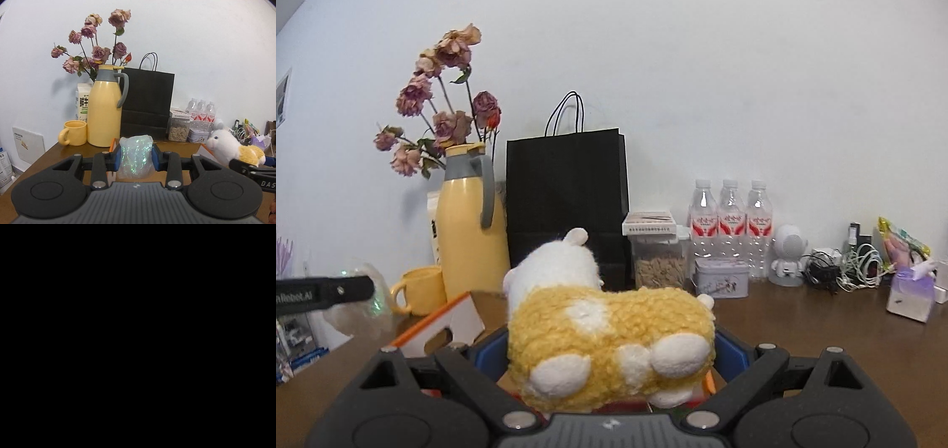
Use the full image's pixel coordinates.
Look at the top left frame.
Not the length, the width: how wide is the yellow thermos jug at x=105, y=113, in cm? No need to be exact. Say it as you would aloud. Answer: Thirteen centimetres
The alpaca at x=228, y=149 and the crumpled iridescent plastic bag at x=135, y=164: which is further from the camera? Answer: The alpaca
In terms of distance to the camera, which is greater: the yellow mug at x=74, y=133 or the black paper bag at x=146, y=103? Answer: The black paper bag
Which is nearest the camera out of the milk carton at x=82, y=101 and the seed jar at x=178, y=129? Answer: The milk carton
